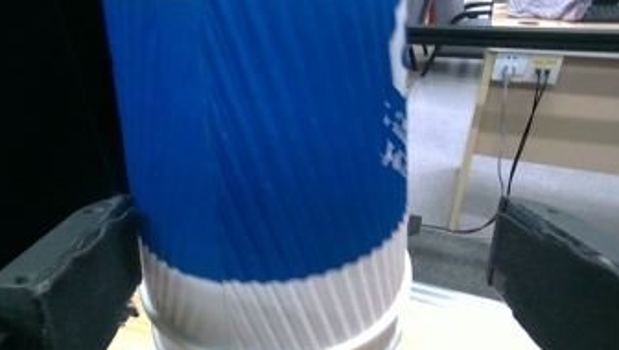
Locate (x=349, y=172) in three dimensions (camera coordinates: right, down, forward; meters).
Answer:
(0.008, 0.000, 0.081)

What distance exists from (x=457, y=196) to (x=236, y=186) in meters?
1.606

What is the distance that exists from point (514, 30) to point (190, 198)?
0.982 metres

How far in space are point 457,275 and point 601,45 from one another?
0.816 metres

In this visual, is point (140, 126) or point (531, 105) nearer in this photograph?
point (140, 126)

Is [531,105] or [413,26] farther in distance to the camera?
[531,105]

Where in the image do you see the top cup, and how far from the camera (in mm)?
[260,128], 73 mm

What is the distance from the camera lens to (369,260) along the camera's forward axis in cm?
9.1

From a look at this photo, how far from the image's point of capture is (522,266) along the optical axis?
0.268 ft

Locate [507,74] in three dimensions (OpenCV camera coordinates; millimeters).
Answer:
(595, -302, 1264)

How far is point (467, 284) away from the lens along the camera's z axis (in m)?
1.353

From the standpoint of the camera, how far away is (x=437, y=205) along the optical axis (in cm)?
175.8

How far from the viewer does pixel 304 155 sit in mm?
76

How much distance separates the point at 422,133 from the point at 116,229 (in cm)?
244.7

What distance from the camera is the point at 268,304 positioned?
0.072 m

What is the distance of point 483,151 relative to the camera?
1.404 meters

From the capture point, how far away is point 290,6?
68mm

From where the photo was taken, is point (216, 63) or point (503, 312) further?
point (503, 312)
